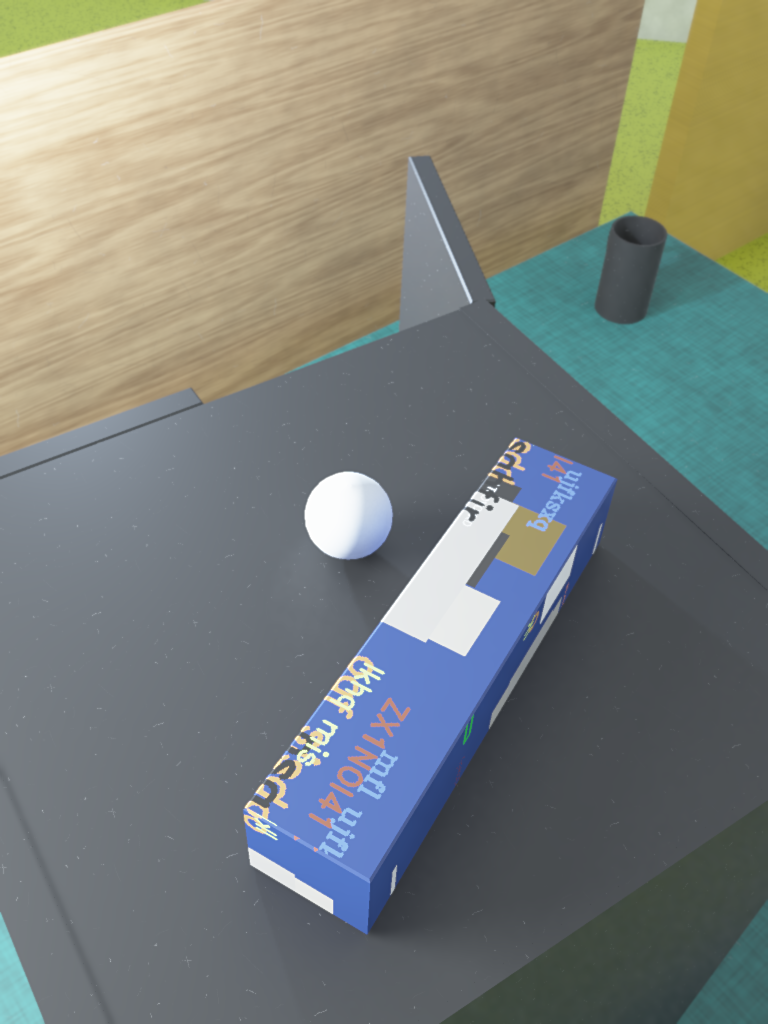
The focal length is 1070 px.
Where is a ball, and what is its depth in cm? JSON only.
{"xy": [348, 515], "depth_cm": 41.8}
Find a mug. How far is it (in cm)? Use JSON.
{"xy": [630, 269], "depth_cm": 129.2}
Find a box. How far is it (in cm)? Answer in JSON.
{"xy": [426, 687], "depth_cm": 35.5}
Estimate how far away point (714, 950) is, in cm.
55.7
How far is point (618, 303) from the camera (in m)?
1.33
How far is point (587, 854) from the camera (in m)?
0.36
